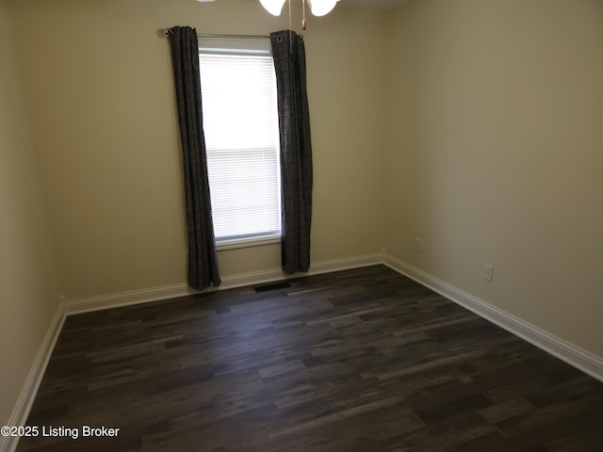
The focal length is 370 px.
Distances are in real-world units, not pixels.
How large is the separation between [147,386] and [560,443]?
2134mm

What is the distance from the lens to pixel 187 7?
297cm

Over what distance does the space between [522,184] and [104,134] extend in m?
3.12

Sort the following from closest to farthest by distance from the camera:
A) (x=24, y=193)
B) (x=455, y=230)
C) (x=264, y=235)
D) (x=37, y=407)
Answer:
(x=37, y=407) < (x=24, y=193) < (x=455, y=230) < (x=264, y=235)

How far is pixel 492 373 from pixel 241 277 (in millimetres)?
2254

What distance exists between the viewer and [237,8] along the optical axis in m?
3.09

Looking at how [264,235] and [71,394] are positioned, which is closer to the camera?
[71,394]

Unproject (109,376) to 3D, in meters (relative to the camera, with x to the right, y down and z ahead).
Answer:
(-1.18, 0.92, 2.27)

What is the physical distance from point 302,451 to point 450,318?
1.66 metres

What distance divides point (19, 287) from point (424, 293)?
2988 mm

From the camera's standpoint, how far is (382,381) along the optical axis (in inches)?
83.9

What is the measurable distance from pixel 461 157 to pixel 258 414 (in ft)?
7.72

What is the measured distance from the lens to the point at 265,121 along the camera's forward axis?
341 cm

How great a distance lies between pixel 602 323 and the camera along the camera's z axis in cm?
208

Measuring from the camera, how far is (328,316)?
9.61 ft

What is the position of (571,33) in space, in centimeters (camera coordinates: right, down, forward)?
(149, -107, 204)

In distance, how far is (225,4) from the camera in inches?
121

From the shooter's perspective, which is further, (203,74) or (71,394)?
(203,74)

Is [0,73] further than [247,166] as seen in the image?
No

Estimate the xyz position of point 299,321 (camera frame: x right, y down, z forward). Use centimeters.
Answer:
(-2, 74, 287)

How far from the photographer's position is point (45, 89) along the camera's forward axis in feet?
9.08

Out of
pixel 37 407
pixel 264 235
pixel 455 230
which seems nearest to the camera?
pixel 37 407

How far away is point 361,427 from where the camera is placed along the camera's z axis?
180 cm
